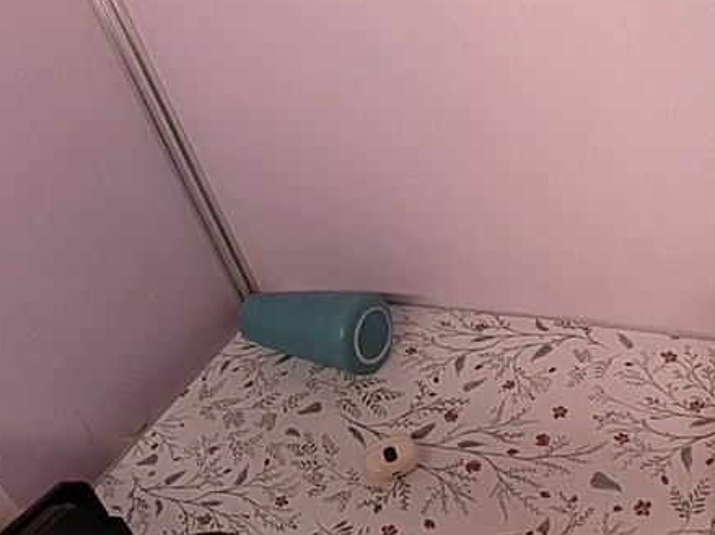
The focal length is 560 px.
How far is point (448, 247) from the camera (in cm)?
65.6
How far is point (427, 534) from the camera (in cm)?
47.2
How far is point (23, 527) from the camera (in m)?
0.166
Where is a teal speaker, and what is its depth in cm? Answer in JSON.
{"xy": [341, 329], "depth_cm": 62.7}
